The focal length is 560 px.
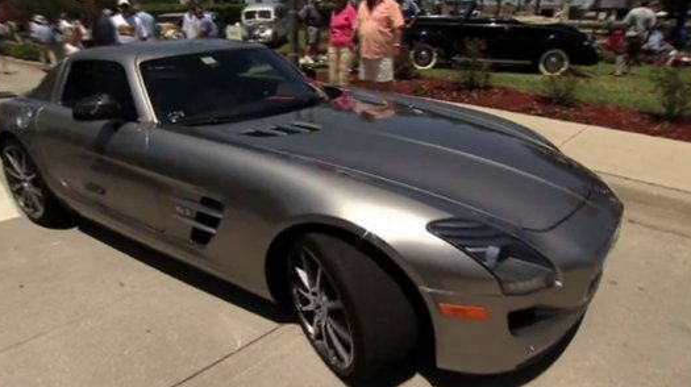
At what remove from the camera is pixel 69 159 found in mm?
3403

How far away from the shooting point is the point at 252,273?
249cm

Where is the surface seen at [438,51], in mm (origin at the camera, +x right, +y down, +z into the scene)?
(1852, -2803, 11066)

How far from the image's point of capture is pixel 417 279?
6.45 ft

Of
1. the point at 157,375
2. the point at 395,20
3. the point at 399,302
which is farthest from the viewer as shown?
the point at 395,20

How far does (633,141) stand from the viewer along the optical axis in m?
5.58

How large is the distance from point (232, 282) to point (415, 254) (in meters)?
1.05

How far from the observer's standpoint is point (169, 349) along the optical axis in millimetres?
2585

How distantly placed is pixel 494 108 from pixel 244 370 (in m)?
5.65

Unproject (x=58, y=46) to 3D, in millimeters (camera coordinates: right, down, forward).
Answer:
(-7211, -3688, 14141)

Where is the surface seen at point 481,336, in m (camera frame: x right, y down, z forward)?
(0.48, 0.51, 1.98)

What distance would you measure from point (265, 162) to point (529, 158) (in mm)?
1284

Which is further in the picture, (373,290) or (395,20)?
(395,20)

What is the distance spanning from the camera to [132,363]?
2495 mm

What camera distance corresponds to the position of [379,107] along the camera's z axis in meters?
3.40

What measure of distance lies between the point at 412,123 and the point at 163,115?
1.33 meters

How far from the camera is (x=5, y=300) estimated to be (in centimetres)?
309

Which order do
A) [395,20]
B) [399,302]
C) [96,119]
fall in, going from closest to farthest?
[399,302]
[96,119]
[395,20]

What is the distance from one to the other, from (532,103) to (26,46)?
21.0 meters

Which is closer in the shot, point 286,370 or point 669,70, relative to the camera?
point 286,370

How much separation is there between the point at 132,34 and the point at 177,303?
27.3 feet

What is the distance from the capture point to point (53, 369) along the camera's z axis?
2.49 meters

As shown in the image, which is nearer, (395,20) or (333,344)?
(333,344)
